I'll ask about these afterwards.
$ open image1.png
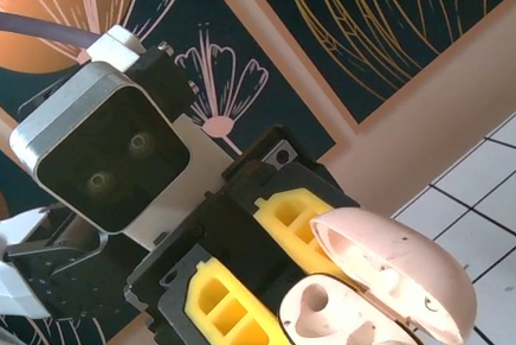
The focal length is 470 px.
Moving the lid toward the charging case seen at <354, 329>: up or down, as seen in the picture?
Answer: down
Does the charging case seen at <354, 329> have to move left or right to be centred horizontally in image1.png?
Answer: left
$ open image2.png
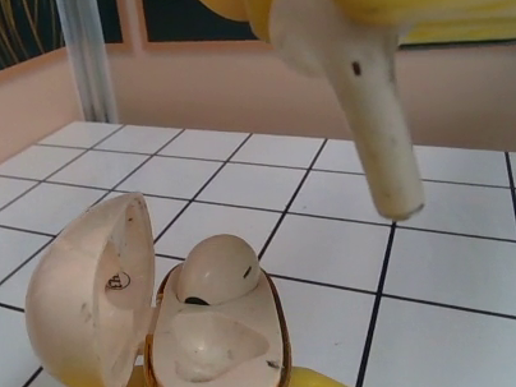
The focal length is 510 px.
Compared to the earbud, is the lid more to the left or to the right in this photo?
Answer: left
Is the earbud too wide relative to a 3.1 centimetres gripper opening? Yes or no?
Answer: no
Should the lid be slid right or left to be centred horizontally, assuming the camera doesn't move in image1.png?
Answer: left
